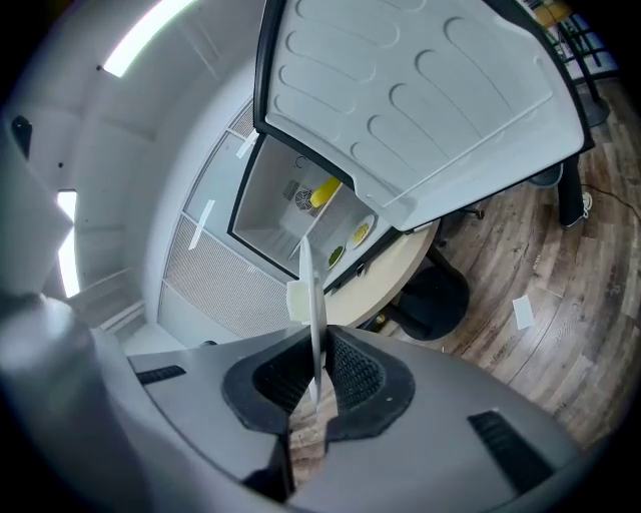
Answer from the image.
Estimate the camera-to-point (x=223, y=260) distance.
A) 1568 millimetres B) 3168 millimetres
A) 1568 millimetres
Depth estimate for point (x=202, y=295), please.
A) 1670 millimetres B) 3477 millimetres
A) 1670 millimetres
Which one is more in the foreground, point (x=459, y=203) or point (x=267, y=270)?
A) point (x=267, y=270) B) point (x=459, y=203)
B) point (x=459, y=203)
